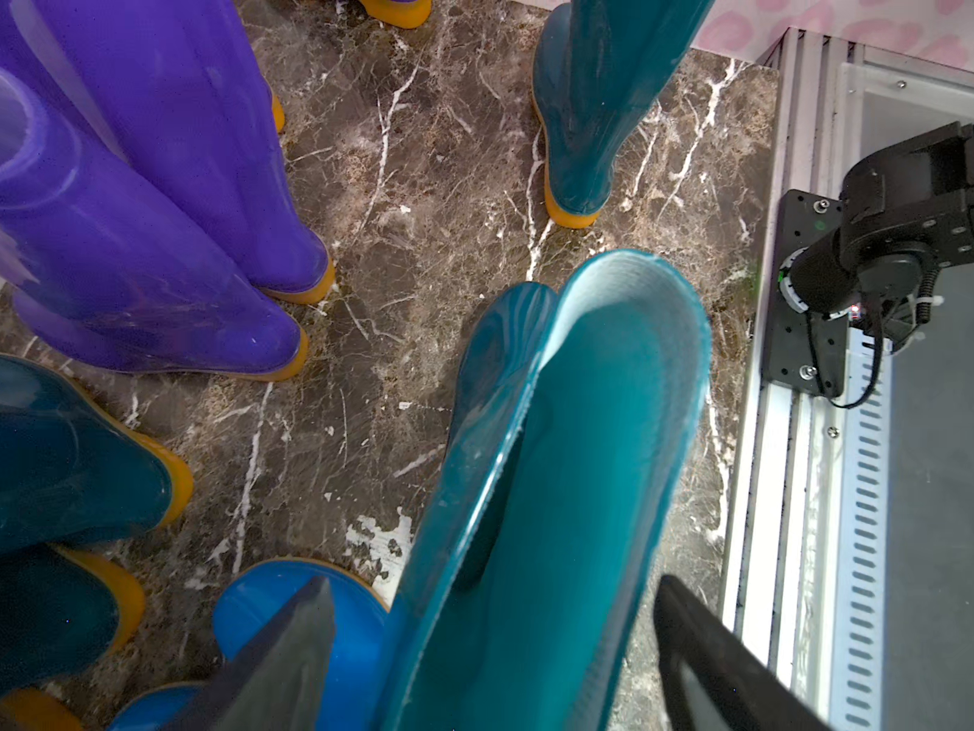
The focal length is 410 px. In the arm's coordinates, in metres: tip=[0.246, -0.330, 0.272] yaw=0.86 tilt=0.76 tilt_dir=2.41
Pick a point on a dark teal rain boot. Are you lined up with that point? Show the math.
Dark teal rain boot: pixel (612, 47)
Spot straight below the gripper: (484, 521)
Gap right in the picture ≈ 0.078 m
Gap up in the picture ≈ 0.269 m
Picture right, in the arm's axes = (cos(yaw), sin(yaw)) = (cos(0.86), sin(0.86)) = (0.652, 0.758)
Picture up, in the arm's axes = (-sin(yaw), cos(yaw)) = (-0.758, 0.652)
Move = gap right × picture right + gap up × picture up = 0.078 × (0.652, 0.758) + 0.269 × (-0.758, 0.652) = (-0.153, 0.235) m
Goal = tip + move = (0.246, -0.330) + (-0.153, 0.235) = (0.093, -0.095) m
Length of the move = √((-0.153)² + 0.235²) = 0.280 m
Lined up (within 0.02 m)? 0.280 ≥ 0.02, so no
